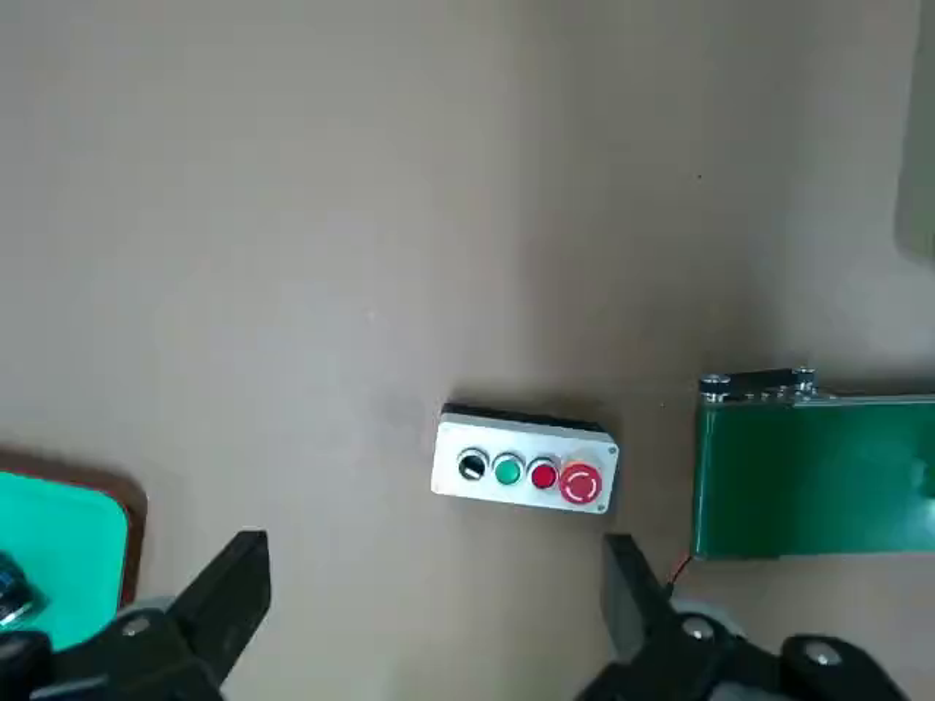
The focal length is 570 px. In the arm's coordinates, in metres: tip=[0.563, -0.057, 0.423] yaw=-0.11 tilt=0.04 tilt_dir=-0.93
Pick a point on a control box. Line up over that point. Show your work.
Control box: pixel (526, 465)
Going straight down, the gripper lands at: (457, 343)
Error right in the image ≈ 0.064 m
Error up in the image ≈ -0.106 m
Image right, in the arm's axes = (cos(yaw), sin(yaw)) = (cos(-0.11), sin(-0.11)) = (0.994, -0.110)
Image up, in the arm's axes = (-sin(yaw), cos(yaw)) = (0.110, 0.994)
Move = error right × image right + error up × image up = 0.064 × (0.994, -0.110) + (-0.106) × (0.110, 0.994) = (0.052, -0.112) m
New position = tip + move = (0.563, -0.057) + (0.052, -0.112) = (0.615, -0.169) m
Length of the move = √(0.052² + (-0.112)²) = 0.123 m
Lined up before the move (within 0.02 m)? 0.123 ≥ 0.02, so no
